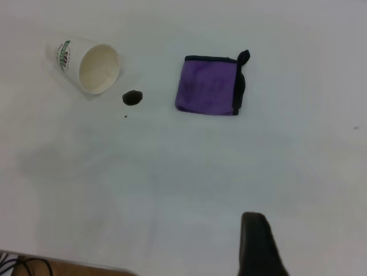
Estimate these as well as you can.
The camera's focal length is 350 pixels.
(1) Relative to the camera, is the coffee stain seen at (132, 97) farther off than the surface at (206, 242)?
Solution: Yes
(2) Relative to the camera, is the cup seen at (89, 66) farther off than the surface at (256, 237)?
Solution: Yes
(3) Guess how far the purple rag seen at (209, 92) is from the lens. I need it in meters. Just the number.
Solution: 0.593
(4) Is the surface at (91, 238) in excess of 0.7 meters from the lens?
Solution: No
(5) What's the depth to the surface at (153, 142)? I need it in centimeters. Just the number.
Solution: 55.7
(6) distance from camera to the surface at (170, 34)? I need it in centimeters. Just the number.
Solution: 68.5
